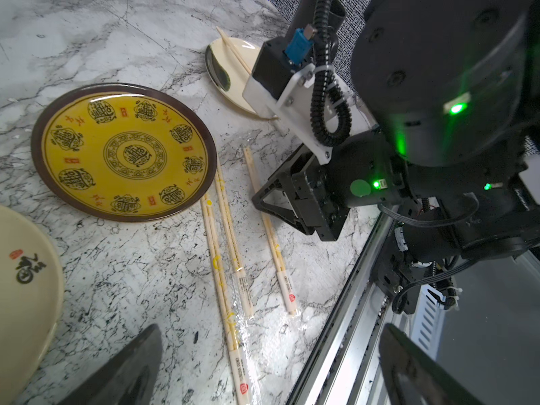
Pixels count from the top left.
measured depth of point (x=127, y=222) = 18 cm.
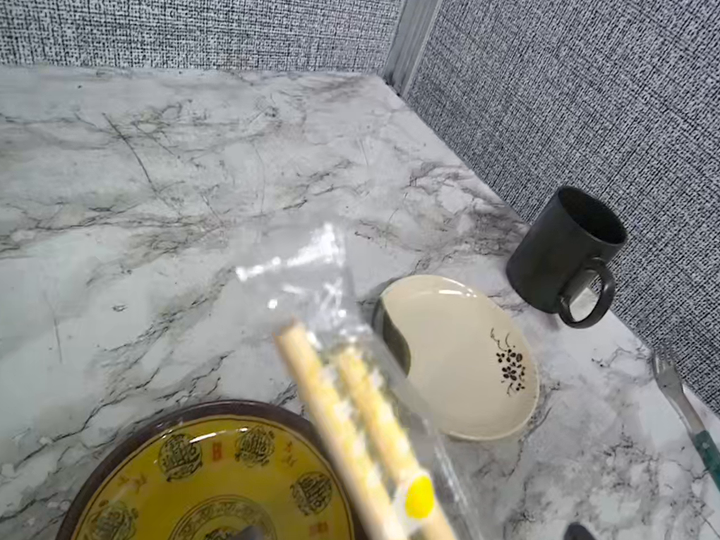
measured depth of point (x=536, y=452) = 35 cm.
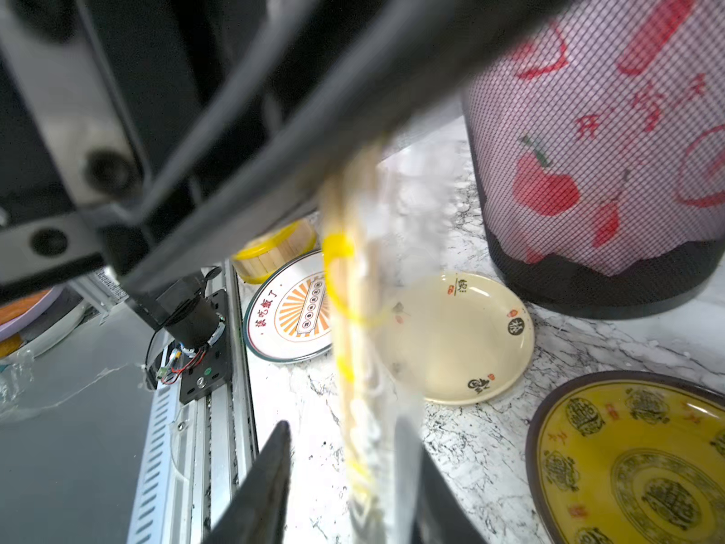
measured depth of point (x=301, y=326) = 41 cm.
